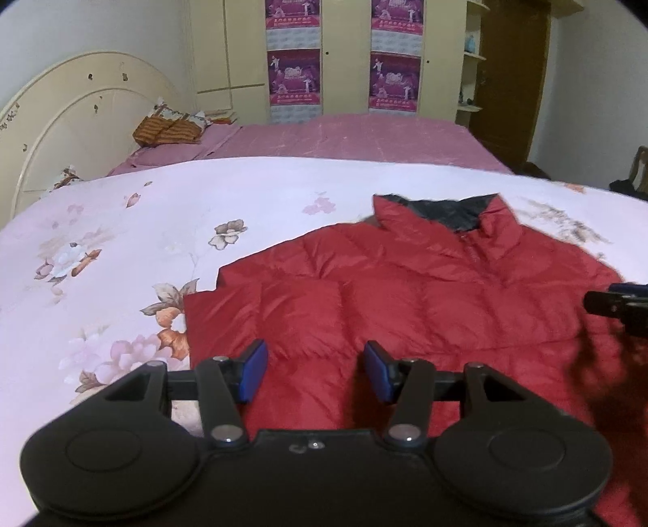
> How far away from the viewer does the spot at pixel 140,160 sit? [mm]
1178mm from the camera.
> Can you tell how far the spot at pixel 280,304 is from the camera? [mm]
I'd estimate 177mm.
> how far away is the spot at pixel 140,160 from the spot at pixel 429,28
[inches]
Close to 82.5in.
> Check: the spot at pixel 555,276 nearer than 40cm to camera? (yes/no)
Yes
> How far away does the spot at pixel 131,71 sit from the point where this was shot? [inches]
The depth is 40.9in.
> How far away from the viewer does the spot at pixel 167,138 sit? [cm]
That's 130.3cm.
